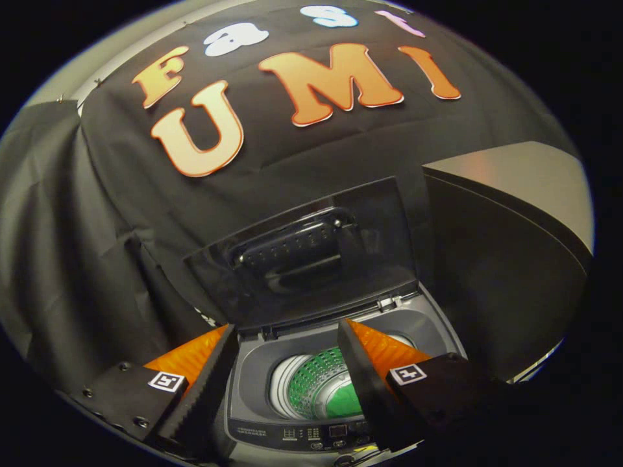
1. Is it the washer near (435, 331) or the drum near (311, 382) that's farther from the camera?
the drum
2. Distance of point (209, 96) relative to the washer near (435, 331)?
90.4cm
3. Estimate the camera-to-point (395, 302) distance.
35.8cm
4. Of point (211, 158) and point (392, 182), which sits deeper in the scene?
point (211, 158)
